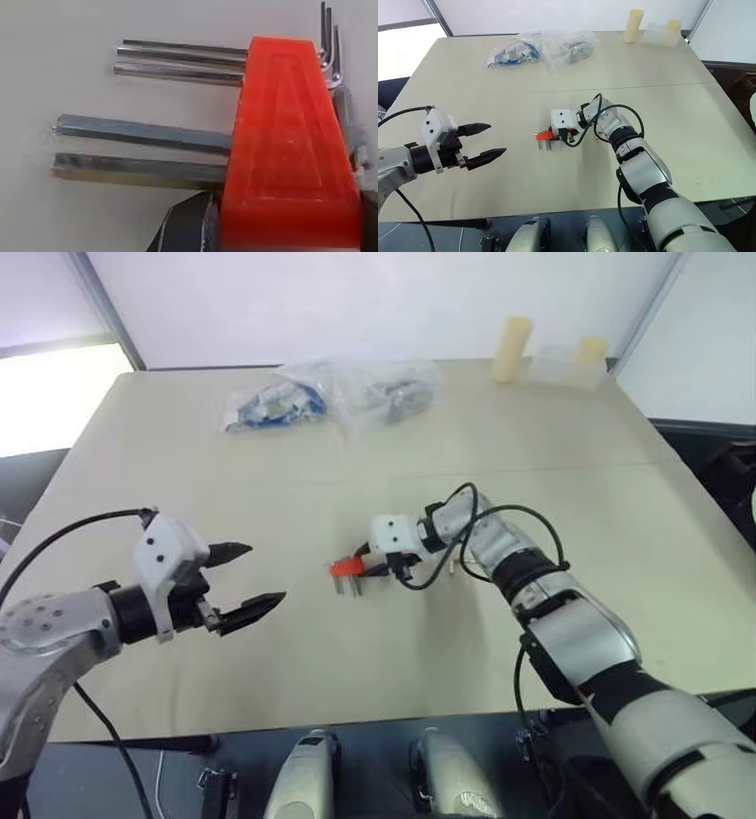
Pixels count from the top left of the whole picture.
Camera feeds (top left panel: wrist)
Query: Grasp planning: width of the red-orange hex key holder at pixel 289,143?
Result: Maybe 2.2 cm.
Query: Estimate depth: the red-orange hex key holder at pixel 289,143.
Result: The depth is 9.8 cm.
